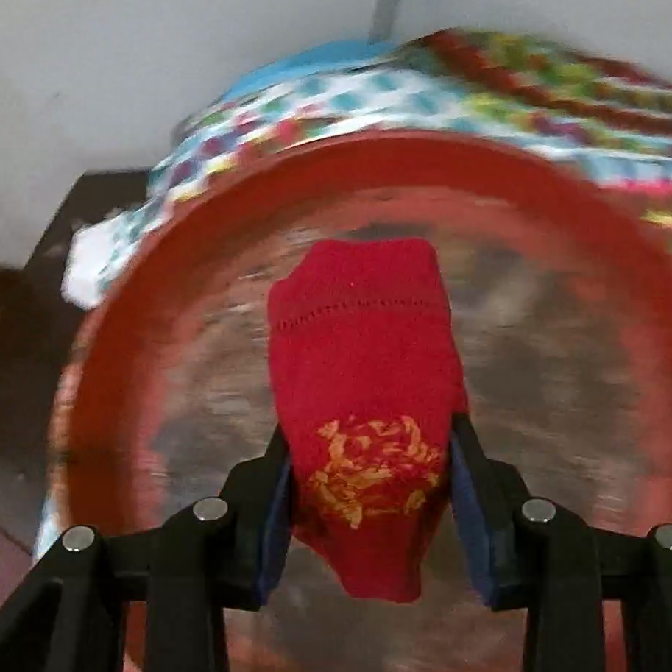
Ignore everything else; how wide is the cloth near x=366, y=373 in metres? -> 0.046
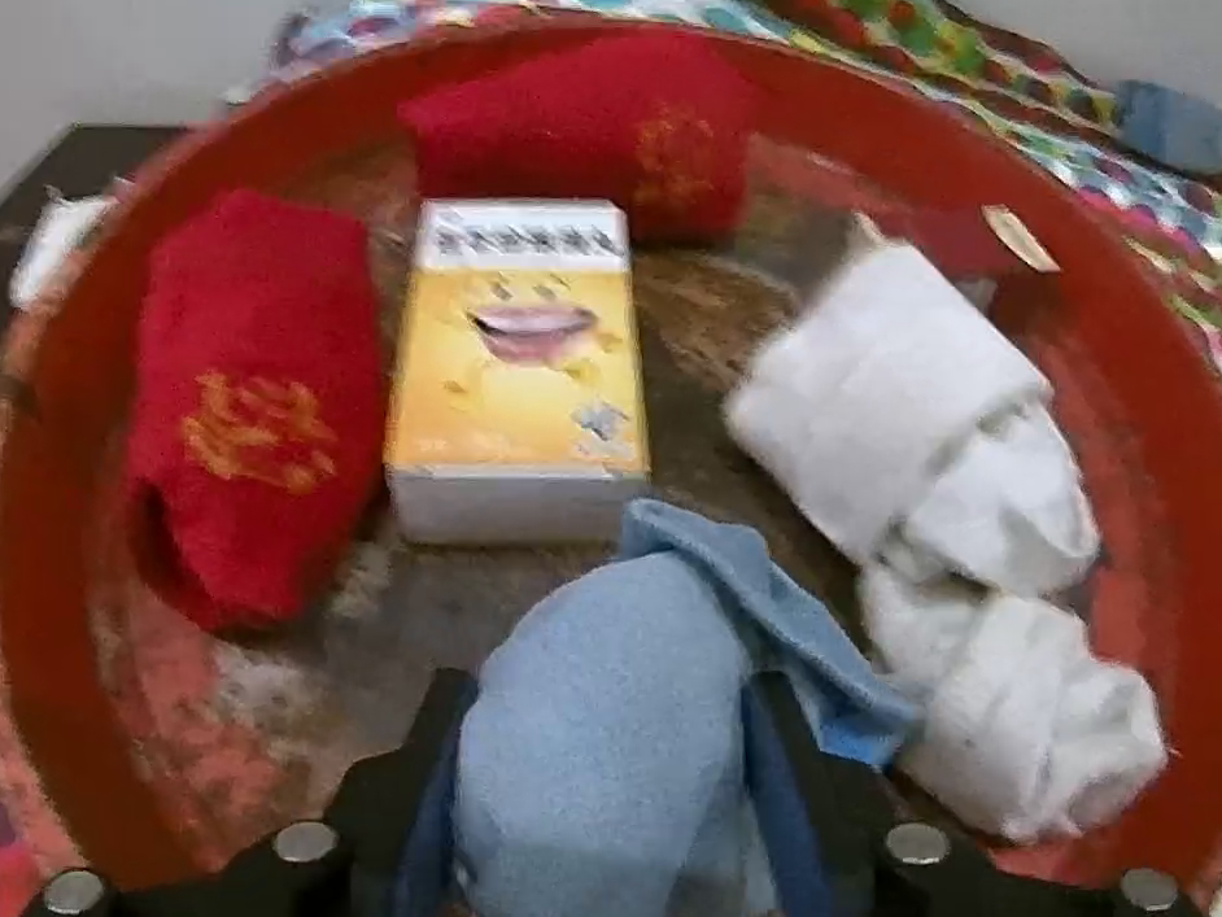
Ignore everything else; how wide is the yellow box in metres? -> 0.051
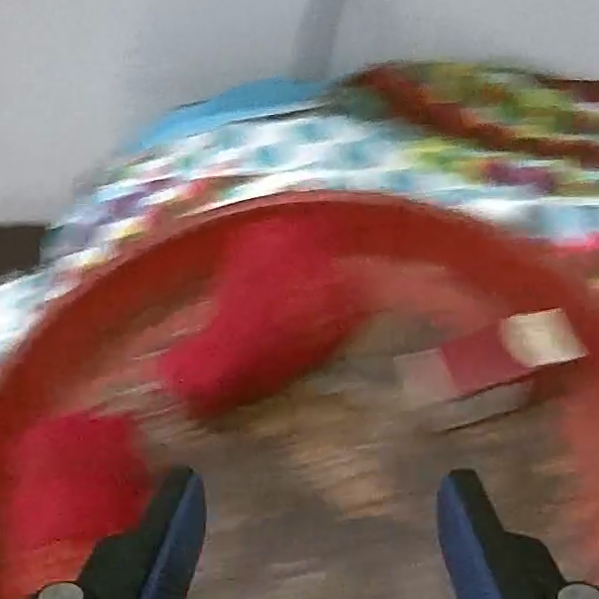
Ignore everything else; how wide is the red sock near x=288, y=307 in metres? -> 0.059
